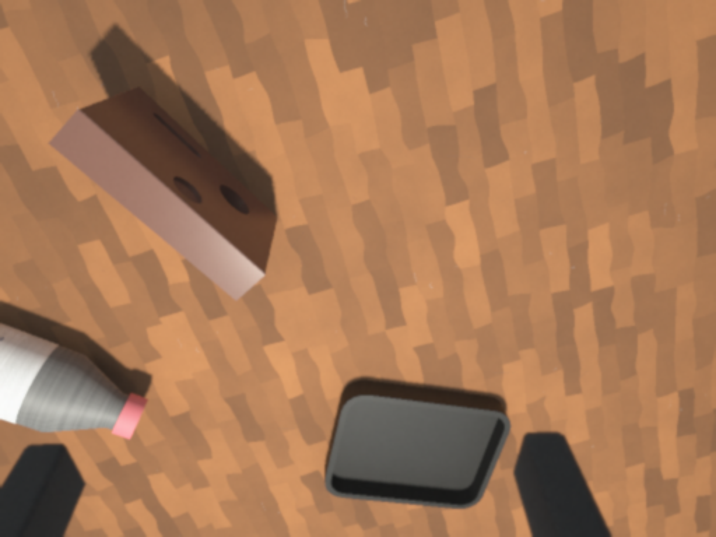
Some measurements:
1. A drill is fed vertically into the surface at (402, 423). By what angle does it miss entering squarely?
0 degrees.
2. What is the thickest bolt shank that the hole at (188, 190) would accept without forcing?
1.9 cm.
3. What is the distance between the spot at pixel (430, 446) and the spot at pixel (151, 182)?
32.1 cm.
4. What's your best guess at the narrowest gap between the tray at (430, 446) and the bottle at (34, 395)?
14.4 cm.
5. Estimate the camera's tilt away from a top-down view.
25 degrees.
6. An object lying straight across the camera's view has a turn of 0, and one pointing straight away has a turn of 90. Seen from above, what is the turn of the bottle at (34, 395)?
29 degrees.
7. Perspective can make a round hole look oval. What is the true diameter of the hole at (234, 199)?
2.4 cm.
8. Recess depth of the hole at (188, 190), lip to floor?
0.3 cm.
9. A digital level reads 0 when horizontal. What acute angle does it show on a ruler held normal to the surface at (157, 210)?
90 degrees.
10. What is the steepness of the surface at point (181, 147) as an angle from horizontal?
88 degrees.
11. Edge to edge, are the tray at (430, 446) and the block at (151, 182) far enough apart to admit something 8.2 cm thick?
Yes.
